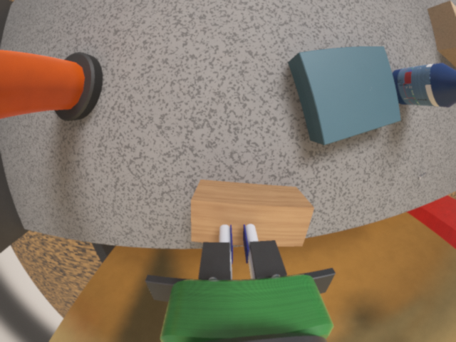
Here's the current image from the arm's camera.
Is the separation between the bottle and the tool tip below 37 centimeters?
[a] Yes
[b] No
a
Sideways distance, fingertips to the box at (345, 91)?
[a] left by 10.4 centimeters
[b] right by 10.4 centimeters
b
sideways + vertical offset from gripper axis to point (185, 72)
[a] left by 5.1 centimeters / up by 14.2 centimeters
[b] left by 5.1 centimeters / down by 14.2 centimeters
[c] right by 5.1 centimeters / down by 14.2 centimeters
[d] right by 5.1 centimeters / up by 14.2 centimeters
a
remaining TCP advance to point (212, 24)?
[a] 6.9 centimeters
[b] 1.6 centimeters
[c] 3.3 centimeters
a
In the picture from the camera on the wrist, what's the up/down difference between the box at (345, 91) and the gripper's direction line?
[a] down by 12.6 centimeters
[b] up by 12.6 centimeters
b
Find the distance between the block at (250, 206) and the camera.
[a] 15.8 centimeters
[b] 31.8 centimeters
a
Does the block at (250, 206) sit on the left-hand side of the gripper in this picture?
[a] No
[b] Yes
a
